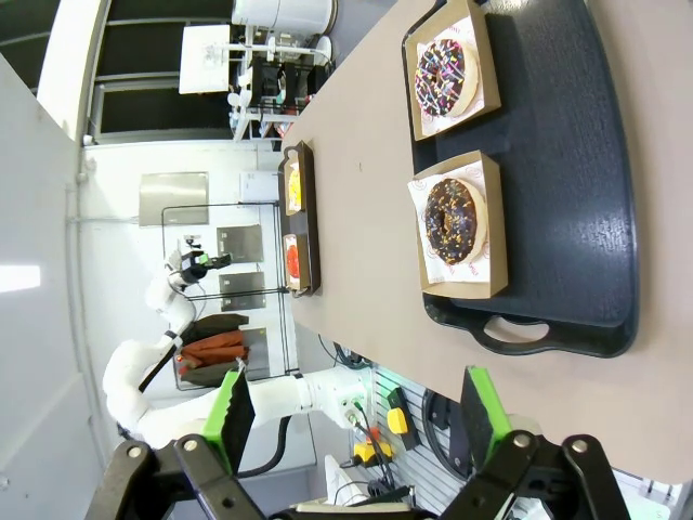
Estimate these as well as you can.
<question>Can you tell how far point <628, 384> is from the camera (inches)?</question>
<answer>10.0 in</answer>
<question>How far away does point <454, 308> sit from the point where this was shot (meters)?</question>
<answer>0.464 m</answer>
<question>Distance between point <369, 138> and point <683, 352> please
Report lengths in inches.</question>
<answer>22.4 in</answer>
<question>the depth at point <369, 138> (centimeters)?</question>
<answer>65.2 cm</answer>
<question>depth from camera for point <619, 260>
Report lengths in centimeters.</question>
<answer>26.0 cm</answer>
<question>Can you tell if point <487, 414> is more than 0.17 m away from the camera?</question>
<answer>Nope</answer>
